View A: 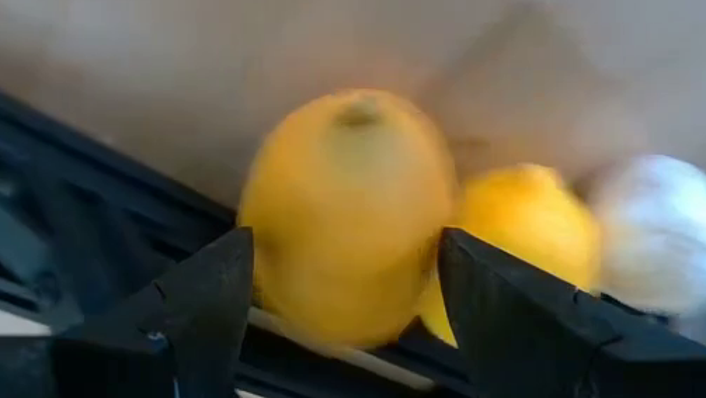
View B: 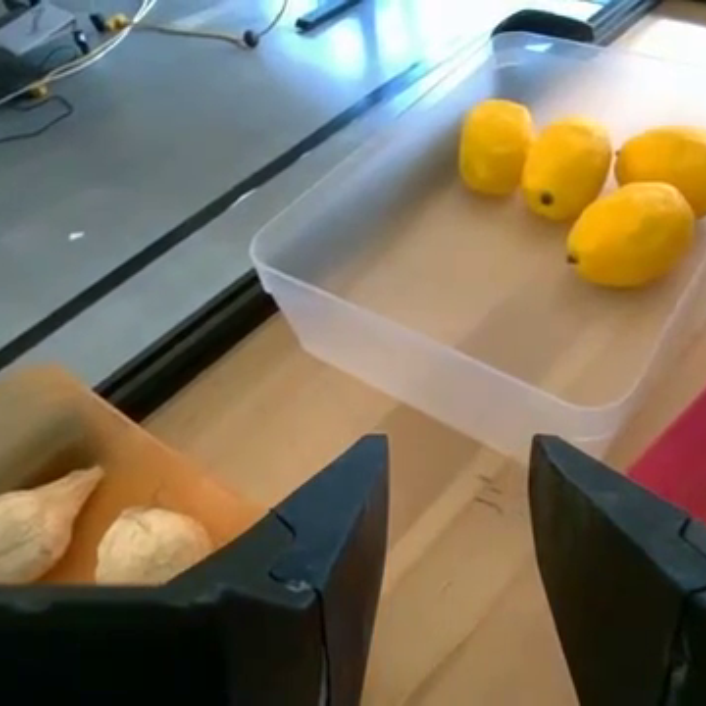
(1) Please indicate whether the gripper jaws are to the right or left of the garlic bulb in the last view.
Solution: right
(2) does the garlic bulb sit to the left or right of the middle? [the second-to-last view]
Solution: right
